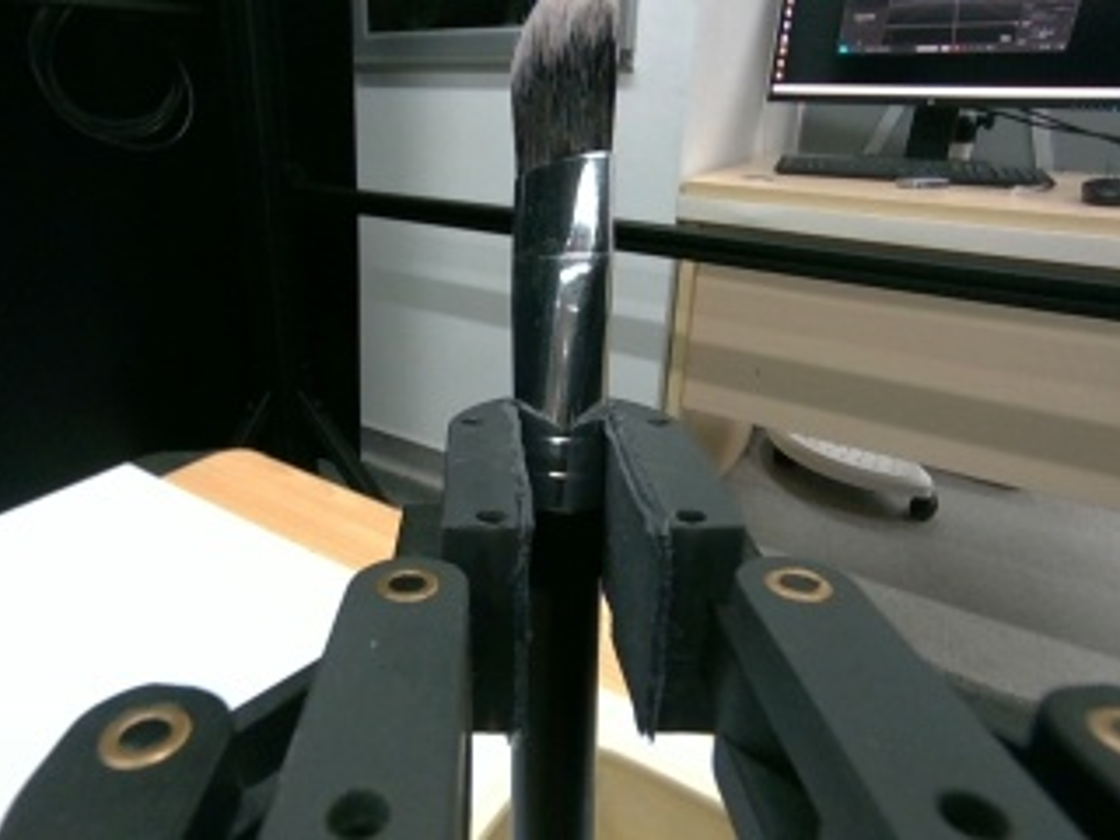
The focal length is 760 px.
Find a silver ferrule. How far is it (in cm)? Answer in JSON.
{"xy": [561, 222], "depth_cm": 8.2}
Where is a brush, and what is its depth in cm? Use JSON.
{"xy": [561, 271], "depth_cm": 8.2}
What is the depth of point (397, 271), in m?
1.75
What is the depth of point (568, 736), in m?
0.09
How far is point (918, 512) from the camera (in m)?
1.73
